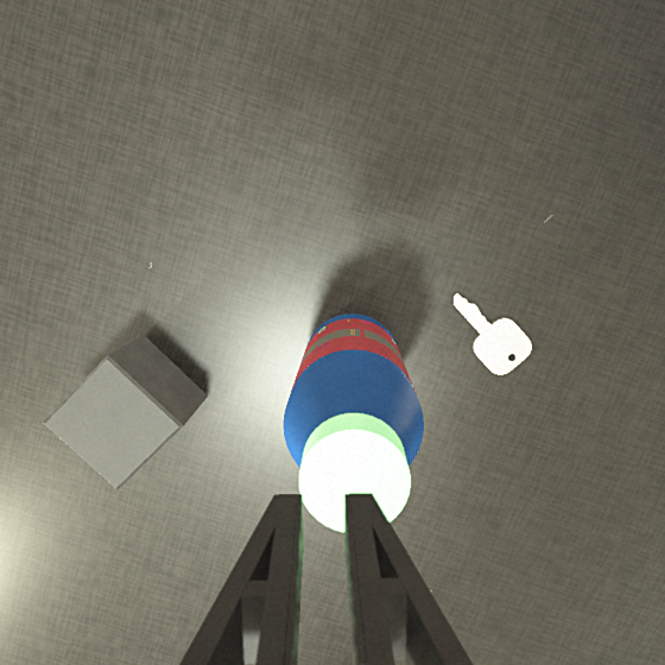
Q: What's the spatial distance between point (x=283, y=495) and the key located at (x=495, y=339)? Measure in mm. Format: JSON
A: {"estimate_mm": 192}
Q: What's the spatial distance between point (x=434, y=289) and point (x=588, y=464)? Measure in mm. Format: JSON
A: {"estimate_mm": 125}
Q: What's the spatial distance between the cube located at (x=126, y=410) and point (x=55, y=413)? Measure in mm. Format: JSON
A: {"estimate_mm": 32}
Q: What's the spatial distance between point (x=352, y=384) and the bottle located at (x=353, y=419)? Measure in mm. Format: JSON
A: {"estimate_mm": 21}
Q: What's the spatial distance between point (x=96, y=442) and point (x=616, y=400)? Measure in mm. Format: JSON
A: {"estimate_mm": 255}
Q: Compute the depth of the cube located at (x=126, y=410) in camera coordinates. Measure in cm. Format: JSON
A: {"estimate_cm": 23.8}
